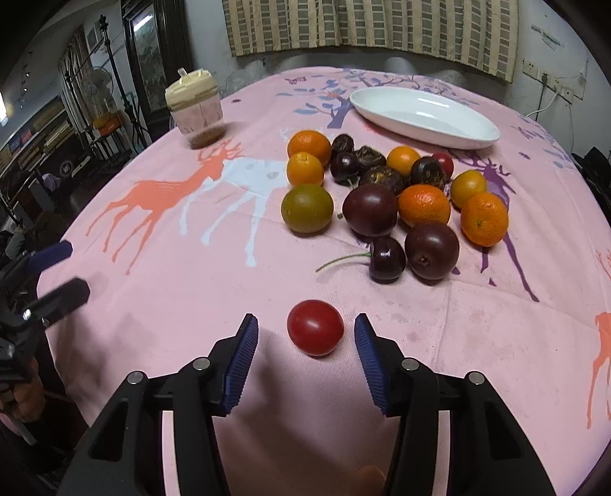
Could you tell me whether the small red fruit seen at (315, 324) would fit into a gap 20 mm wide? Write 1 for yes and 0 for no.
0
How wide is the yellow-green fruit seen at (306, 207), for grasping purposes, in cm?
3.9 cm.
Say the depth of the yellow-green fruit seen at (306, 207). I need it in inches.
6.5 in.
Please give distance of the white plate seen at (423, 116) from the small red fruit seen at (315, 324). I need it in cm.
40.0 cm.
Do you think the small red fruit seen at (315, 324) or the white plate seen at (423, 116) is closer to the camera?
The small red fruit.
